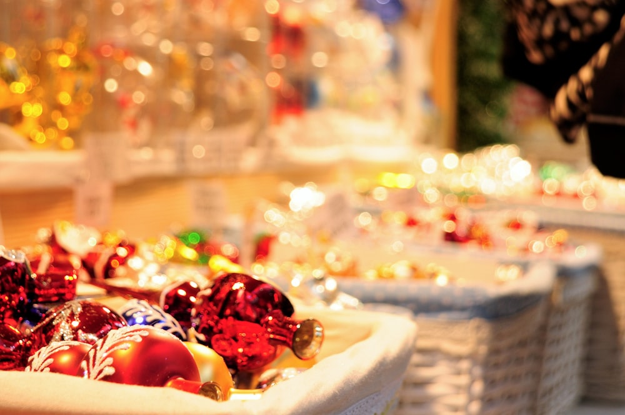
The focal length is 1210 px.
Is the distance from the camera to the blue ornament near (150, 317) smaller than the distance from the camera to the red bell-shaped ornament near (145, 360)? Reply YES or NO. NO.
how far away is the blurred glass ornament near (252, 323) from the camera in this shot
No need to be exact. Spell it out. Seven hundred forty-five millimetres.
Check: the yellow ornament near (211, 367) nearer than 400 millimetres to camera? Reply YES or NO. NO.
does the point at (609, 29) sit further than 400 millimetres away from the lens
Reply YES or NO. YES.
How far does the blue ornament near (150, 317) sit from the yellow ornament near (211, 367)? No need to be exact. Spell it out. Sixty-five millimetres.
